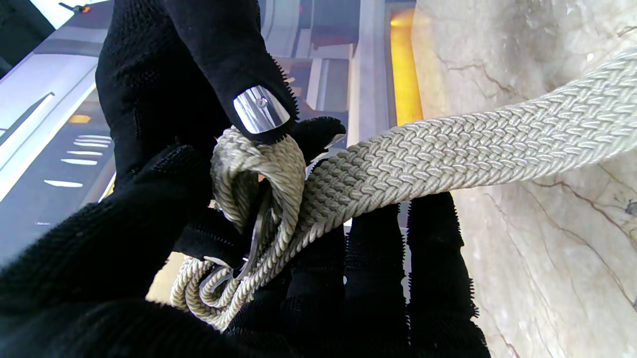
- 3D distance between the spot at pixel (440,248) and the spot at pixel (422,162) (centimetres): 3.5
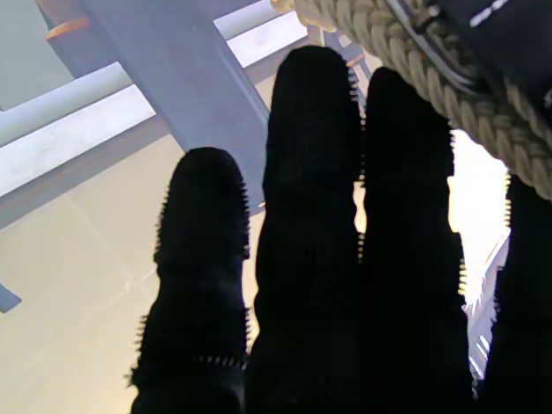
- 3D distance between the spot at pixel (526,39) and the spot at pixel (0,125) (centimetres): 34.3
